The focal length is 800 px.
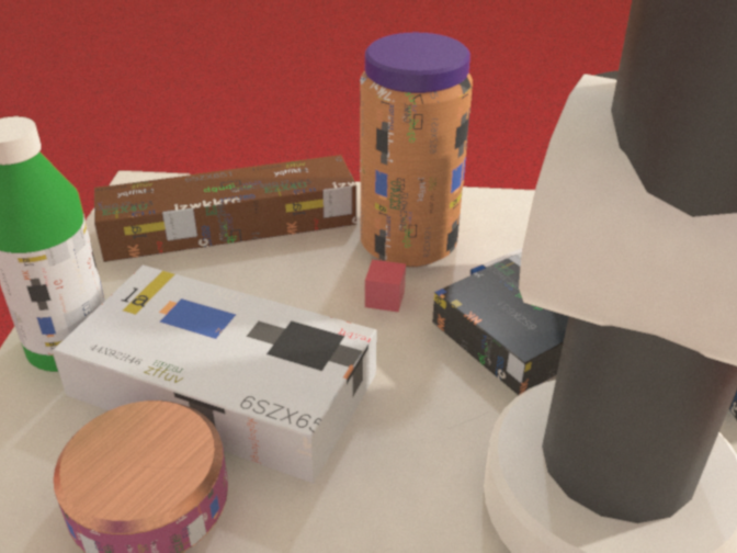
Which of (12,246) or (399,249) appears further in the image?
(399,249)

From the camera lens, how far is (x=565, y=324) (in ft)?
1.622

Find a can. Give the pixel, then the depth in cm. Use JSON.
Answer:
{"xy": [142, 480], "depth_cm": 38.8}

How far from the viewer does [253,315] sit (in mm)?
482

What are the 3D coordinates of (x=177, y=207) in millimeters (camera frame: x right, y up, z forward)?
(-141, 50, 581)

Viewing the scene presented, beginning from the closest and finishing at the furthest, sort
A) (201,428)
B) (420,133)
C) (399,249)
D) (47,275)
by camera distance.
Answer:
1. (201,428)
2. (47,275)
3. (420,133)
4. (399,249)

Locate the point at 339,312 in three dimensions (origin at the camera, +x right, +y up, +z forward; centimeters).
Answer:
(-2.0, -2.4, 54.5)

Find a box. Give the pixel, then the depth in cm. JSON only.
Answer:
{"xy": [501, 326], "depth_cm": 49.2}

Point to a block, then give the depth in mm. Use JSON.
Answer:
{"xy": [385, 285], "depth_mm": 534}

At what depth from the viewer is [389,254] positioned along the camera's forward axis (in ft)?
1.889

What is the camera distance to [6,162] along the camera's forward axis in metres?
0.420

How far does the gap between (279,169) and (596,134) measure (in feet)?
1.224

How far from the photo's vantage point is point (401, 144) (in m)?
0.520

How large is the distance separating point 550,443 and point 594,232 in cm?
14.3

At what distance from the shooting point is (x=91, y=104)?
2244 millimetres

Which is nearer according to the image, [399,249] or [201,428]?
[201,428]

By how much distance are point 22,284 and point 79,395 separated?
7.4 centimetres

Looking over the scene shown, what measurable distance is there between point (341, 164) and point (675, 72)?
0.404 meters

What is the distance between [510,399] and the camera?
1.580 feet

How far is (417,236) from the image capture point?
0.563m
